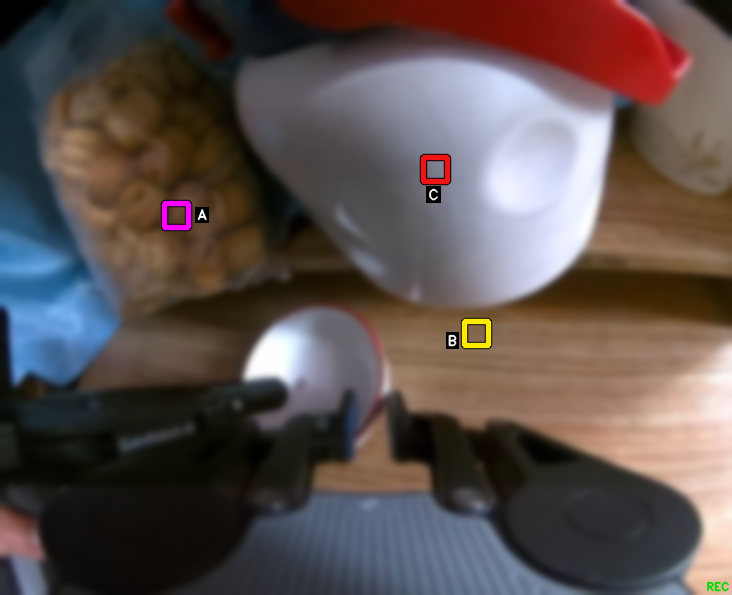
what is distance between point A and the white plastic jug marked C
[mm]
127 mm

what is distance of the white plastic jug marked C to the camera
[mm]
58 mm

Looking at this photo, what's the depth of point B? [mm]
185 mm

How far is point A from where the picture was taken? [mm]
132 mm

